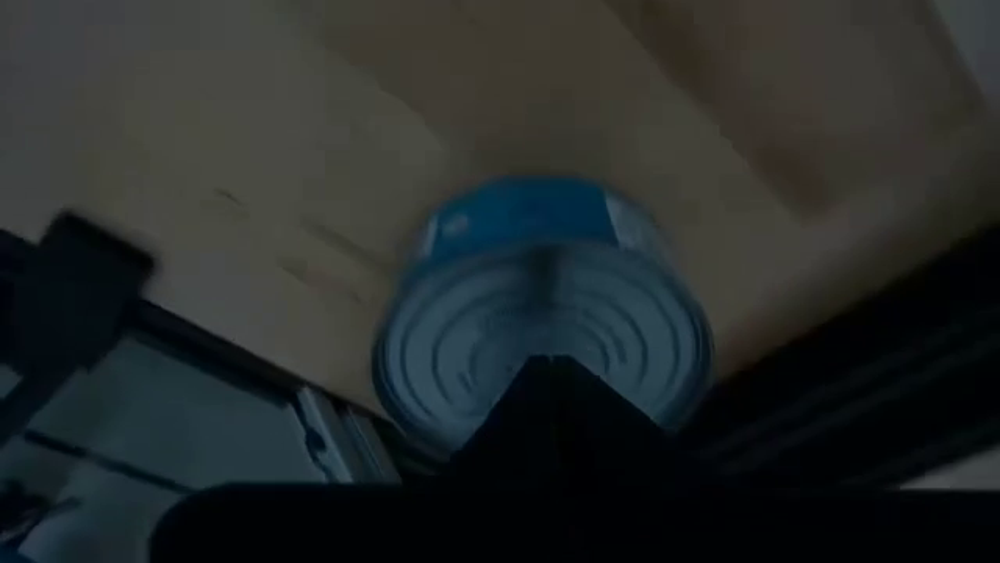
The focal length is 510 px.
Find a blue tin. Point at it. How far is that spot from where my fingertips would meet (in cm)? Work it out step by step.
Where the fingertips would meet: at (553, 371), depth ≈ 10.9 cm
Blue tin: at (539, 279), depth ≈ 10.4 cm
Ahead = object depth - fingertip depth = 10.4 - 10.9 = -0.5 cm
Right of the fingertips ≈ -0.3 cm
Down from the fingertips ≈ -2.0 cm
Total distance = sqrt(ahead^2 + right^2 + down^2) = sqrt((-0.5)^2 + (-0.3)^2 + (-2.0)^2) = 2.1 cm
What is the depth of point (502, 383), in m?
0.120
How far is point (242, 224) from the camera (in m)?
0.134
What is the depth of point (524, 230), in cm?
10.1
